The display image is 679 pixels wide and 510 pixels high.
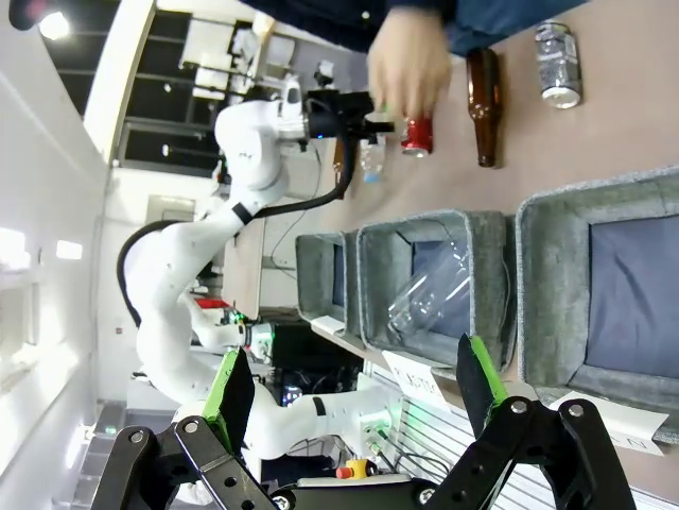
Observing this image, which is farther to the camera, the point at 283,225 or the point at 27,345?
the point at 27,345

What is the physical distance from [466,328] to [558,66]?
0.40 meters

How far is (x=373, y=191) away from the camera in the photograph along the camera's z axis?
894 millimetres

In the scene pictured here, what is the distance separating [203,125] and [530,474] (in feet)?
19.89

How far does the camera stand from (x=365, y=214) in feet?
3.03

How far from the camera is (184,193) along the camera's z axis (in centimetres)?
539.2

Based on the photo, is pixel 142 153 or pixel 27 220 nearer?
pixel 27 220

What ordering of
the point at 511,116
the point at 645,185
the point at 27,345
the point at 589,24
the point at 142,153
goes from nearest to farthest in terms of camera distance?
the point at 645,185 < the point at 589,24 < the point at 511,116 < the point at 27,345 < the point at 142,153

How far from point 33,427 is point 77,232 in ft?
7.66

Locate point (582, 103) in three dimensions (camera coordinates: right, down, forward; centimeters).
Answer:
(31.0, -20.2, 39.7)

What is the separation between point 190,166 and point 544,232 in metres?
5.78

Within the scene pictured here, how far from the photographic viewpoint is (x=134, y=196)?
5019mm

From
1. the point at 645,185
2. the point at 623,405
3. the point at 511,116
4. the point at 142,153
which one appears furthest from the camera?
the point at 142,153

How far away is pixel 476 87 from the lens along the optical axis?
0.53 metres

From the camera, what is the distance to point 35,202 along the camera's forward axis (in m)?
2.56

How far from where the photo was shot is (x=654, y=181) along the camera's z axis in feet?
0.80

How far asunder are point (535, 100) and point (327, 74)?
15.99 inches

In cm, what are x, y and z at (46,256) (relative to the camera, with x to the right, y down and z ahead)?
(-271.4, -5.3, 285.9)

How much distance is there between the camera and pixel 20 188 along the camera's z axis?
2.24 metres

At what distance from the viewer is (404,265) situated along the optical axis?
71.3 centimetres

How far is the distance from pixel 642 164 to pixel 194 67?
6.44 meters

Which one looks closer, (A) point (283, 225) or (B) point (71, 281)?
(A) point (283, 225)

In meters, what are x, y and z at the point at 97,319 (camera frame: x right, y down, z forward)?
(-3.389, 0.794, 4.643)
